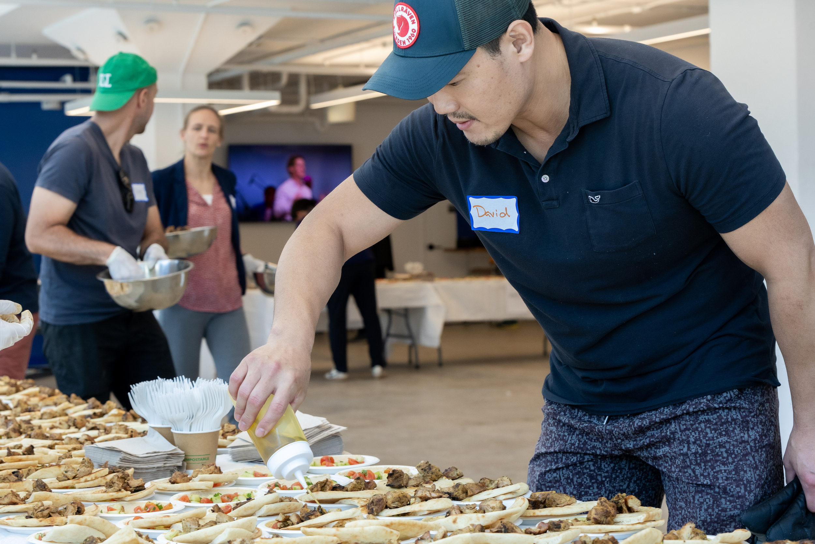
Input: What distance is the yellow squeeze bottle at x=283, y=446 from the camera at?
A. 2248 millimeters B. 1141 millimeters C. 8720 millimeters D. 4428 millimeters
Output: A
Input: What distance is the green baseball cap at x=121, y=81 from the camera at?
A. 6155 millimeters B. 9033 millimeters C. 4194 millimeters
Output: C
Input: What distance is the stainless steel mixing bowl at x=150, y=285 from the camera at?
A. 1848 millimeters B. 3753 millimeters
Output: B
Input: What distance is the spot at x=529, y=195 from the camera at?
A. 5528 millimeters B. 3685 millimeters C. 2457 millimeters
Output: C
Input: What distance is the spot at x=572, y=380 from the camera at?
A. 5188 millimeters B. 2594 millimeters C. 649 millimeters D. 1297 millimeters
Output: B
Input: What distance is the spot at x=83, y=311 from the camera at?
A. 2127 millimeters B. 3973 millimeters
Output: B
